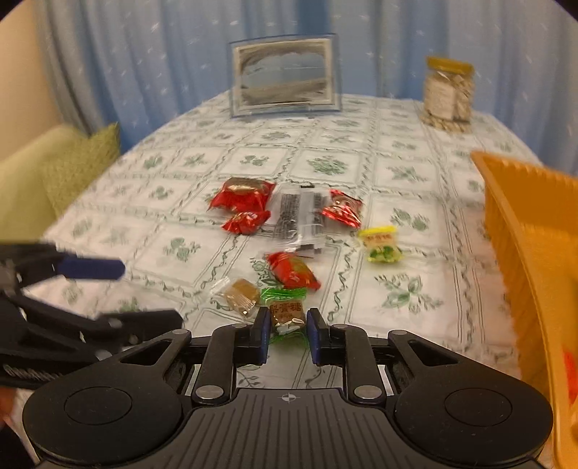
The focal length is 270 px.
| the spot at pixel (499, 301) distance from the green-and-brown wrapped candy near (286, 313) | 16.7 centimetres. |
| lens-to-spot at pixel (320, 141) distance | 37.9 centimetres. |
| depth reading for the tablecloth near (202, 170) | 36.1 centimetres. |
